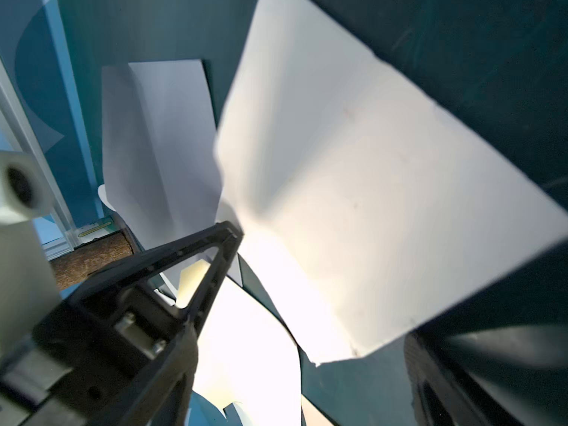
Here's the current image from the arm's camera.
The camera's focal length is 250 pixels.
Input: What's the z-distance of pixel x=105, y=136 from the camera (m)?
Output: 0.218 meters
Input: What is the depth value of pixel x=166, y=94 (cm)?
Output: 16.8 centimeters
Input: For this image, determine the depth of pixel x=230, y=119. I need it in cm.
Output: 12.9 centimeters
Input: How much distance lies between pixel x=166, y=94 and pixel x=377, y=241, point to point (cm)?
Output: 16.0 centimeters
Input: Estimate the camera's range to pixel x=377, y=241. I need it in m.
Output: 0.090 meters
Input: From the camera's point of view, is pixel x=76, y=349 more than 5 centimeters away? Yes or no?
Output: yes
